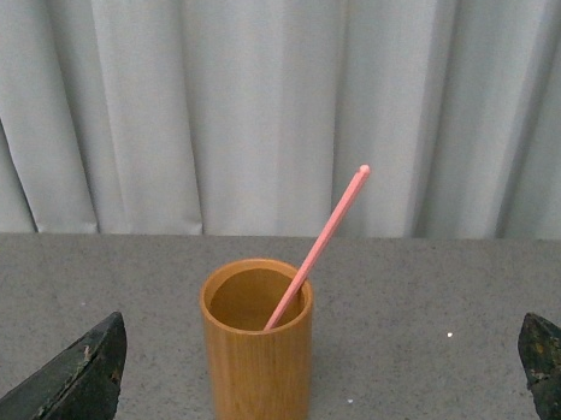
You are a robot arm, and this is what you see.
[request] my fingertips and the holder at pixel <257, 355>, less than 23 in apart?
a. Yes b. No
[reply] a. Yes
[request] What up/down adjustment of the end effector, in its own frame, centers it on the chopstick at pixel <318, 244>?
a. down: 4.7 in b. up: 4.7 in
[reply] a. down: 4.7 in
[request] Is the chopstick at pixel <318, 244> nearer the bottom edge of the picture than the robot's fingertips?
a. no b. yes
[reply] a. no
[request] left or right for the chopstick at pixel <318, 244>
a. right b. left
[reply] a. right
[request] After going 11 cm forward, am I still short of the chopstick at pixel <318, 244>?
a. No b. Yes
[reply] b. Yes
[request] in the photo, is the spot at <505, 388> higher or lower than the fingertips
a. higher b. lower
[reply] b. lower
